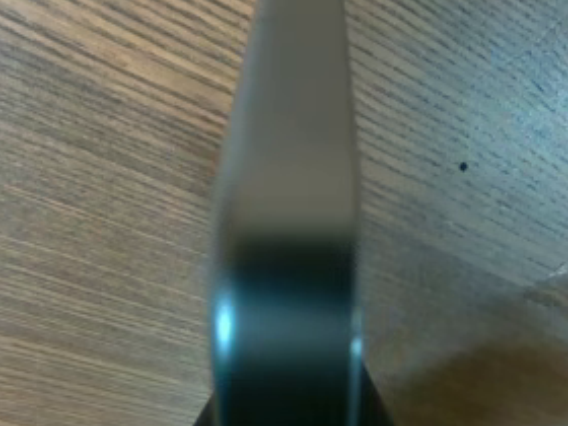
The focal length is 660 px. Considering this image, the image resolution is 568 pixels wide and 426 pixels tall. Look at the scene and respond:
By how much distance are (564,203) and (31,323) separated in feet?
0.52

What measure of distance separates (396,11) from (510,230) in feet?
0.27

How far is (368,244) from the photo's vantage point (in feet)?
0.62

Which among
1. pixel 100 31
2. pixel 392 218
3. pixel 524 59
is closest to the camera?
pixel 100 31

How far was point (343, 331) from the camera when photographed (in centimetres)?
5.3

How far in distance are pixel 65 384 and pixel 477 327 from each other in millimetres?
132

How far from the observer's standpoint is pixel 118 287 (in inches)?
7.24

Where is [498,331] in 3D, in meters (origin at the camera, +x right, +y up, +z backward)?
(0.072, -0.040, -0.224)

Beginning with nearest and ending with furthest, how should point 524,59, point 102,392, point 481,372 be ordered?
point 524,59, point 102,392, point 481,372

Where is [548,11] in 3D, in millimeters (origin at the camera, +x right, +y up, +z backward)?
(64, 48, -153)

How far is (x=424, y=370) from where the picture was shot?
0.757 ft

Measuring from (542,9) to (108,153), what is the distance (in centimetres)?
11.0

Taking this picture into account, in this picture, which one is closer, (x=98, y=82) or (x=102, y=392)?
(x=98, y=82)

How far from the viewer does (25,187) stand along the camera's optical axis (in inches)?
6.28

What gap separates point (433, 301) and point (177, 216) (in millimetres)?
87

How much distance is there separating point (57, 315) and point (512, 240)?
134 millimetres

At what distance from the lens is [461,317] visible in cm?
21.6

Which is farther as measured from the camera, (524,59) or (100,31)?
(524,59)

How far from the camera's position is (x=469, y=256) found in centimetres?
20.0

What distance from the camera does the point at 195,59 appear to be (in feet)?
0.48

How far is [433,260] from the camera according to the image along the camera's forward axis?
198mm

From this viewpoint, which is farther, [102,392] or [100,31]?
[102,392]

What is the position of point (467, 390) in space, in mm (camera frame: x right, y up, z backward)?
(67, -64, -243)
